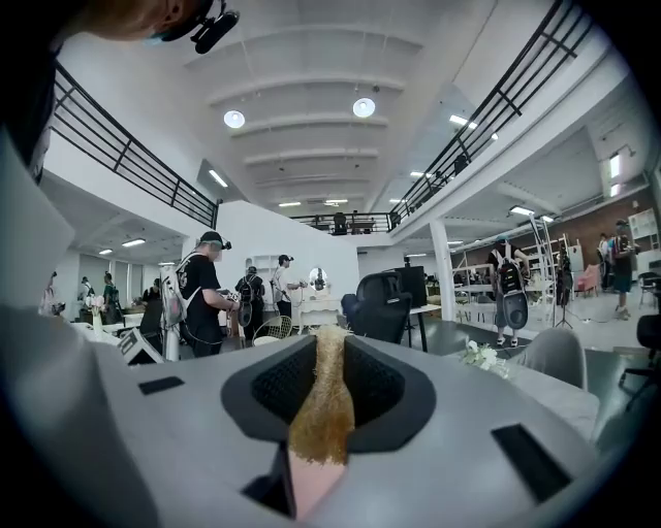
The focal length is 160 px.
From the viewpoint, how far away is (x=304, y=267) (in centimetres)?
349.8

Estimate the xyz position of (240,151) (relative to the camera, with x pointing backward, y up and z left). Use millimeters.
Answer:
(-4138, 3668, 3085)

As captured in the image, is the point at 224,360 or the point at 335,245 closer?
the point at 224,360

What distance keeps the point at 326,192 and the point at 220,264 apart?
5235 mm

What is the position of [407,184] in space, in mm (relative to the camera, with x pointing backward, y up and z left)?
(-5400, 2985, -2971)

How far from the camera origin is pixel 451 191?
235.3 cm

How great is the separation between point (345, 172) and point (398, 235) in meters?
3.22

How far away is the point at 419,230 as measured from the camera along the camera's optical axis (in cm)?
384.9

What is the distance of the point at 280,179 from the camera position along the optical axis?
18.566 ft

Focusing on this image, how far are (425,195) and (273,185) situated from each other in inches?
220.32

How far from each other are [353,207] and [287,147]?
391.8 centimetres

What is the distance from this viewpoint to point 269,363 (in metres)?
0.06

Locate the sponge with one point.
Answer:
[322, 407]

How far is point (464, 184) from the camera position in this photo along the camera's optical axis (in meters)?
2.08

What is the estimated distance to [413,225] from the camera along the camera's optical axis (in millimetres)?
3905

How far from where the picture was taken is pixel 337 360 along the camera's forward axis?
0.10 meters

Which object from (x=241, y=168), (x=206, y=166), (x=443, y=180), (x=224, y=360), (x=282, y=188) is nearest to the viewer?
(x=224, y=360)

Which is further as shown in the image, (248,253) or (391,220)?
(391,220)
